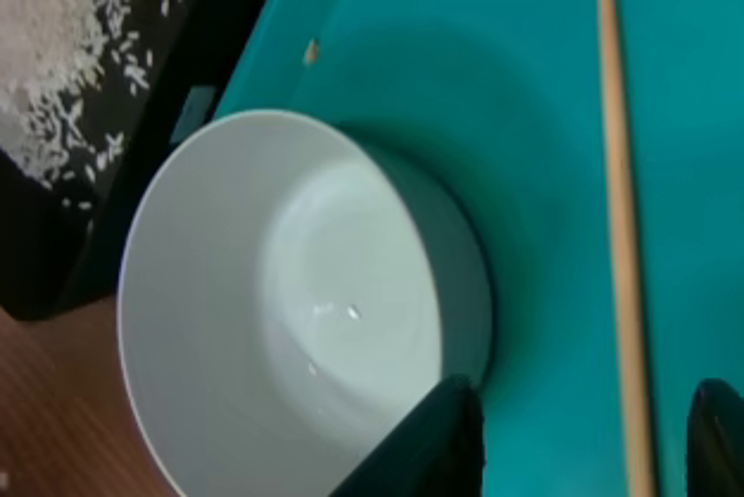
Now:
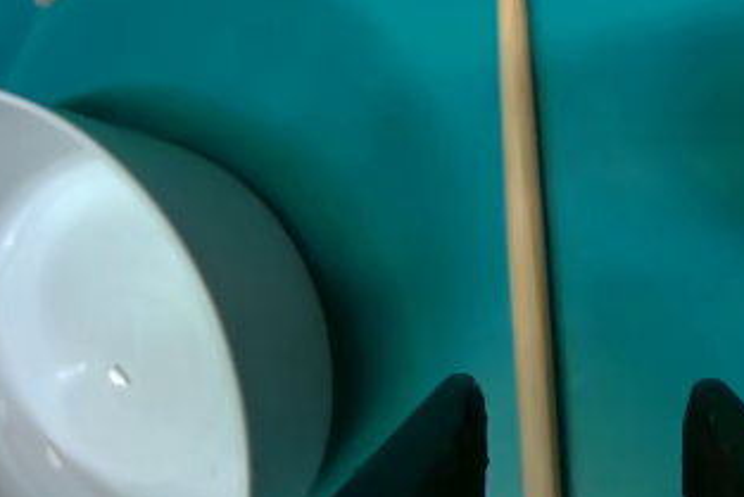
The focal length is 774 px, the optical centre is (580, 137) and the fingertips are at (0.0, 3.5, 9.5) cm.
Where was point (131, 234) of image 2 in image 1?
[370, 214]
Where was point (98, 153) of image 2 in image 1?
[360, 155]
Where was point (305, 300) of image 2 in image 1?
[476, 261]
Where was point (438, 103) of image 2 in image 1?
[564, 127]
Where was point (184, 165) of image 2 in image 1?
[401, 168]
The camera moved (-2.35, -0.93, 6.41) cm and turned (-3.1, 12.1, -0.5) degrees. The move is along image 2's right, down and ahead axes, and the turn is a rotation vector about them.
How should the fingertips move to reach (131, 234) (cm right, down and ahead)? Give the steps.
In image 1: (370, 214)
Lens distortion: small
Corrected for the turn = (370, 214) rotated by (3.1, -12.1, 0.5) degrees = (182, 174)
Disparity in y = 174 - 234 = -60 px
Pixels from centre = 174 - 137 = 37 px
Depth = (focal length * move down - pixels from centre * move ahead) / disparity = (774 * (-0.93) - 37 * 6.41) / (-60) = (-719.82 - 237.17) / (-60) = -956.99 / (-60) = 15.9 cm
Right of the camera = (x - centre x) * depth / focal length = (131 - 580) * 15.9 / 774 = -9.2 cm
Down from the camera = (y - centre y) * depth / focal length = (234 - 137) * 15.9 / 774 = 2.0 cm
Offset = (right, down, depth) - fingertips = (-9.2, 2.0, 15.9) - (0.0, 3.5, 9.5) = (-9.2, -1.5, 6.4) cm
Is that point where the fingertips would close? no
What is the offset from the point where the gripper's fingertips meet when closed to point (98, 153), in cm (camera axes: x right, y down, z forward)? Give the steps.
In image 1: (360, 155)
Lens distortion: small
Corrected for the turn = (360, 155) rotated by (3.1, -12.1, 0.5) degrees = (169, 110)
Disparity in x = 169 - 98 = 71 px
Pixels from centre = 169 - 580 = -411 px
Depth = (focal length * move right - pixels from centre * move ahead) / disparity = (774 * (-2.35) - (-411) * 6.41) / 71 = (-1818.9 - (-2634.51)) / 71 = 815.61 / 71 = 11.5 cm
Right of the camera = (x - centre x) * depth / focal length = (98 - 580) * 11.5 / 774 = -7.2 cm
Down from the camera = (y - centre y) * depth / focal length = (153 - 137) * 11.5 / 774 = 0.2 cm
Offset = (right, down, depth) - fingertips = (-7.2, 0.2, 11.5) - (0.0, 3.5, 9.5) = (-7.2, -3.3, 2.0) cm
Is that point where the fingertips would close? no
